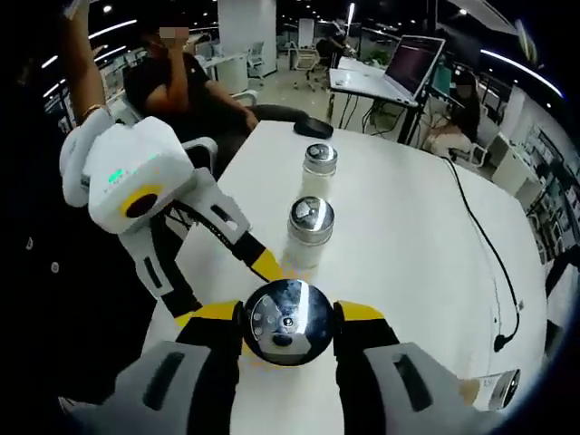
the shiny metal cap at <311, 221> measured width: 0.042 m
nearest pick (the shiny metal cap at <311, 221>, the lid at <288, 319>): the lid
